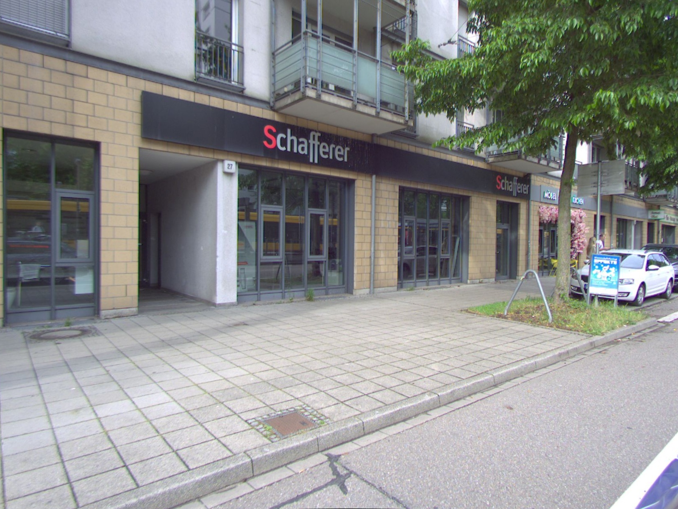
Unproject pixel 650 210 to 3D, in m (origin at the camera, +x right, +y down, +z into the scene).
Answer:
(20.37, -2.75, 26.90)

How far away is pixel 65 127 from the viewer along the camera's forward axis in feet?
23.0

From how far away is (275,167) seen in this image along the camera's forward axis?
9825 millimetres

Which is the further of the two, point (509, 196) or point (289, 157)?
point (509, 196)

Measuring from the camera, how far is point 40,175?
1110cm

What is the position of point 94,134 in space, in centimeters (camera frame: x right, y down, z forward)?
(-416, -197, 728)

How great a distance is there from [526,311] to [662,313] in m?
3.90

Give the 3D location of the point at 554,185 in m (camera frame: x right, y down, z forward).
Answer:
(9.34, -2.86, 17.97)

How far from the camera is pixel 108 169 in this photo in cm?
742

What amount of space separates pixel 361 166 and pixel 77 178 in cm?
670

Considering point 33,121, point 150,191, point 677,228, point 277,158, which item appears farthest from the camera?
point 677,228

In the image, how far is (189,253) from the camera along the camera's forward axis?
10.1m

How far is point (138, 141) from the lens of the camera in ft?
25.3

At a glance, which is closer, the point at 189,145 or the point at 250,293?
the point at 189,145

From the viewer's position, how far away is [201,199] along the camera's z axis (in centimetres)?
948

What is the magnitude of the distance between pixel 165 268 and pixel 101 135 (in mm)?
4828

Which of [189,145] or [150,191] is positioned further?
[150,191]

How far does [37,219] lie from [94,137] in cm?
162

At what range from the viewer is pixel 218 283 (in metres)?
8.87

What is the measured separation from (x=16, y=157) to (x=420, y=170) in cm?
978

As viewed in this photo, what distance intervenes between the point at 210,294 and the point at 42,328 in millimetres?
3100

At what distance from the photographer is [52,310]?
7328 millimetres

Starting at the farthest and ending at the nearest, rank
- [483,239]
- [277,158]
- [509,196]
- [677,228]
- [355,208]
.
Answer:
[677,228] → [509,196] → [483,239] → [355,208] → [277,158]
